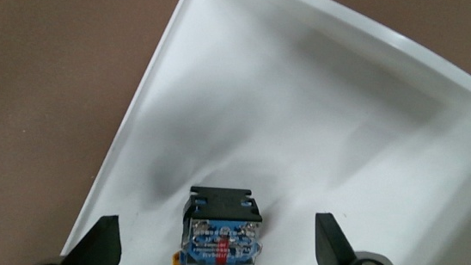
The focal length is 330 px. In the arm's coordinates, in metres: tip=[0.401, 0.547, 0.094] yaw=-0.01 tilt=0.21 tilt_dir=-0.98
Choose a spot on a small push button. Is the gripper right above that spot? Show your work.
Small push button: at (221, 234)
Going straight down, the gripper lands at: (217, 219)
Offset right in the picture ≈ 0.001 m
Offset up in the picture ≈ 0.000 m
Picture right, in the arm's axes = (cos(yaw), sin(yaw)) = (cos(-0.01), sin(-0.01)) = (1.000, -0.010)
Picture up, in the arm's axes = (-sin(yaw), cos(yaw)) = (0.010, 1.000)
Move = offset right × picture right + offset up × picture up = 0.001 × (1.000, -0.010) + 0.000 × (0.010, 1.000) = (0.001, 0.000) m
Goal = tip + move = (0.401, 0.547) + (0.001, 0.000) = (0.402, 0.547) m
Distance to move = √(0.001² + 0.000²) = 0.001 m
Lined up (within 0.02 m)? 0.001 < 0.02, so yes
